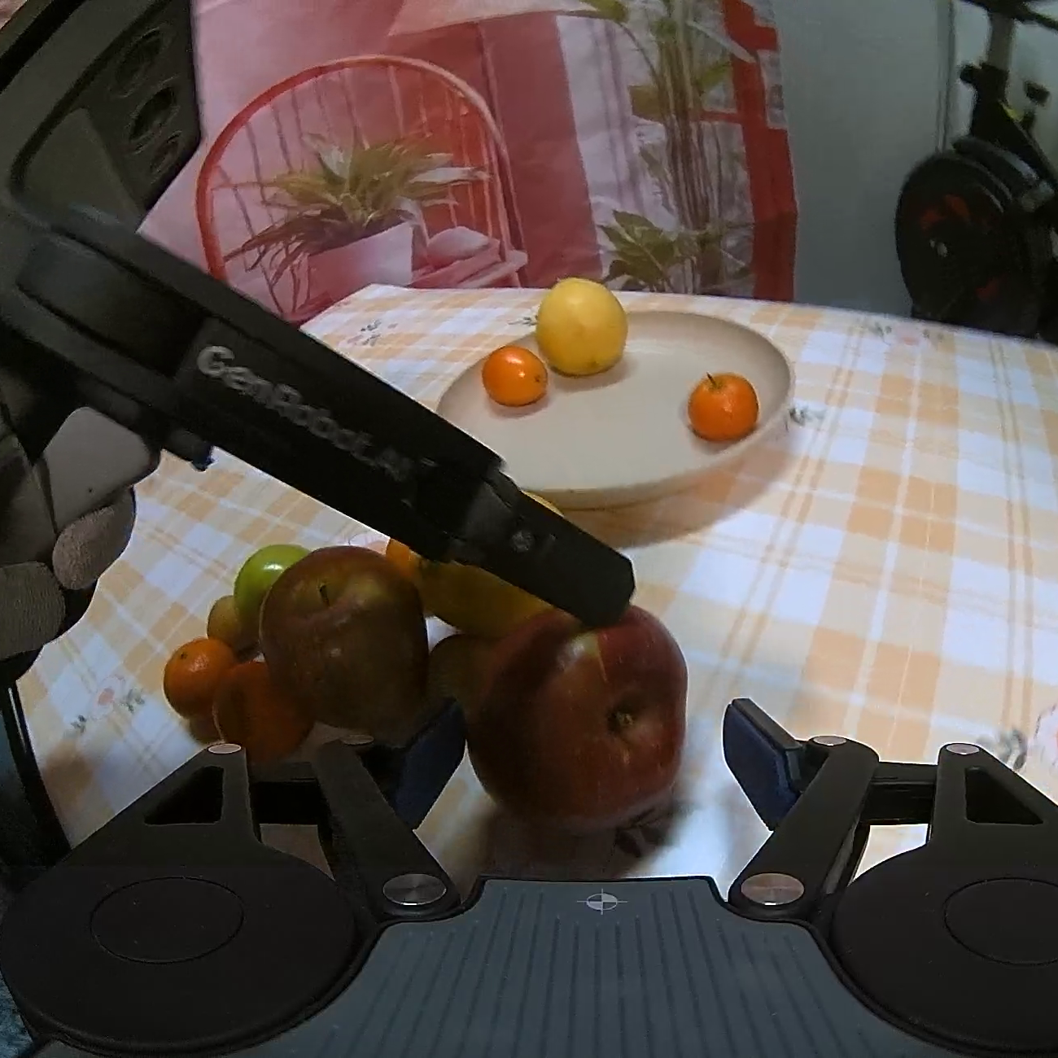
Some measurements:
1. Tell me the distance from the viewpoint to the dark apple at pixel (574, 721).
About 0.127 meters
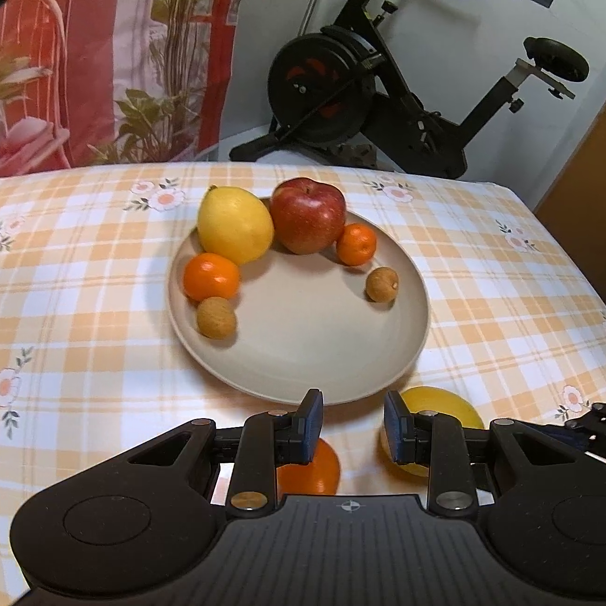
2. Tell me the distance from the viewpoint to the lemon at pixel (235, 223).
About 0.228 meters
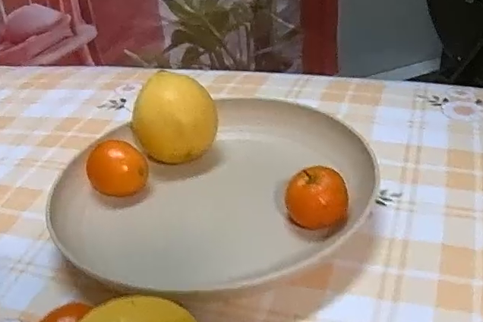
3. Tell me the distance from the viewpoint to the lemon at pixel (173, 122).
About 0.354 meters
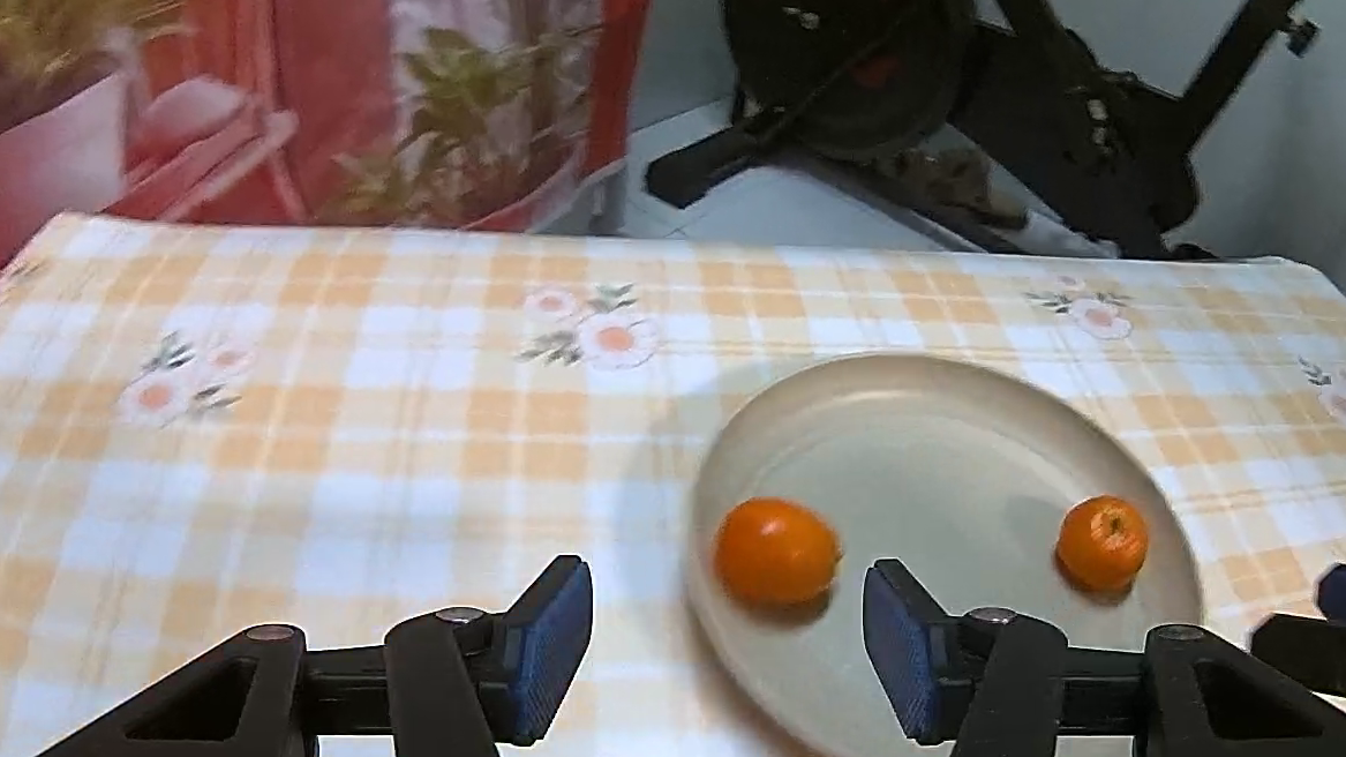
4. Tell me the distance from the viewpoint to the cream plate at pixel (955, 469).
About 0.342 meters
